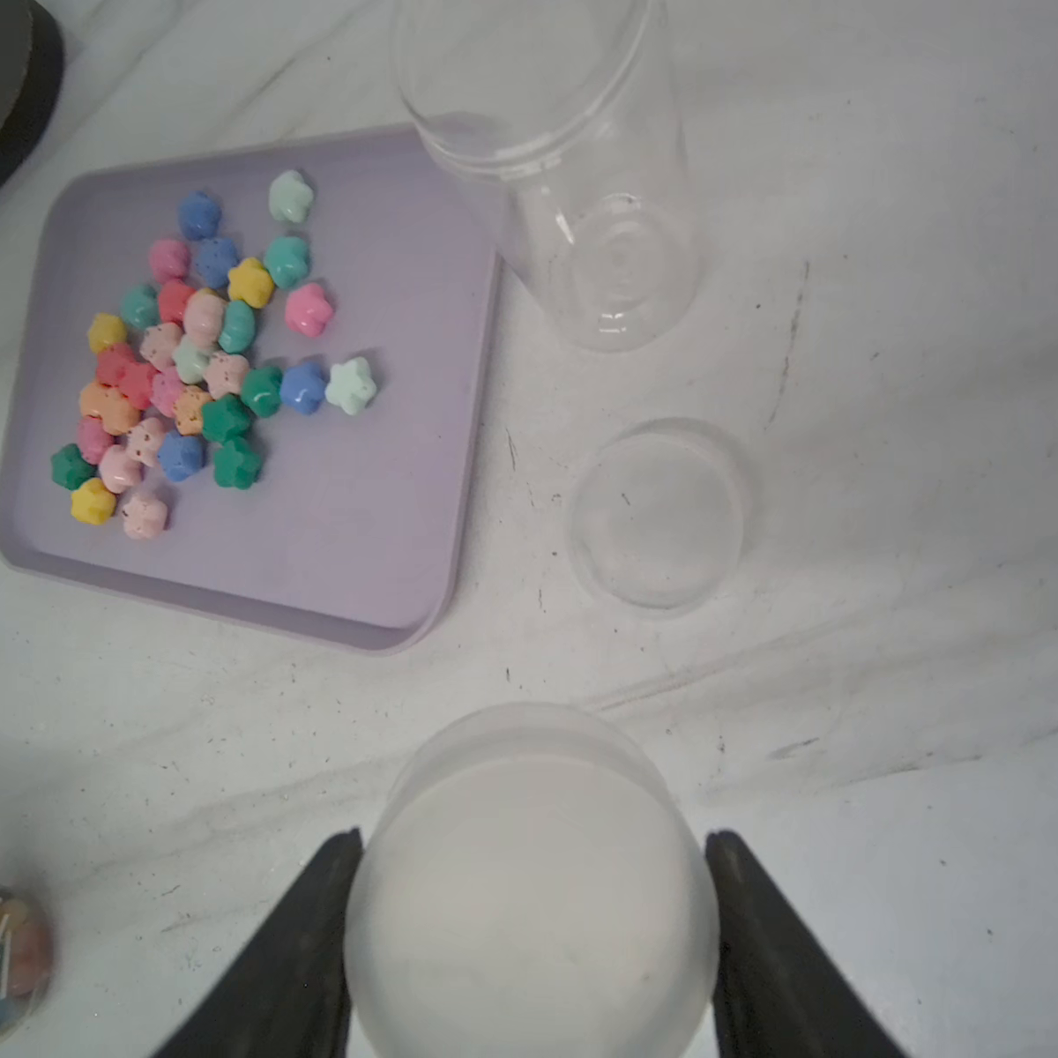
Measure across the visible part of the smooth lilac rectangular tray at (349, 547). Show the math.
Actual size ≈ 23.0 cm
Edge pixels: (210, 613), (297, 142)
Size in the image = √((297 - 210)² + (613 - 142)²) = 479 px
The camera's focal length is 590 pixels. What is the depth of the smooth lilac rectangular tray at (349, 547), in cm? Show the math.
Depth = focal length × actual size / size in the image = 590 × 23.0 / 479 = 28.3 cm
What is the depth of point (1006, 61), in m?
0.20
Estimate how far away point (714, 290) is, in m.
0.23
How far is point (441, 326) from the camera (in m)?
0.27
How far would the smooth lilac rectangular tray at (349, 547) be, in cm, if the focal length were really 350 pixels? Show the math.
Depth = focal length × actual size / size in the image = 350 × 23.0 / 479 = 16.8 cm
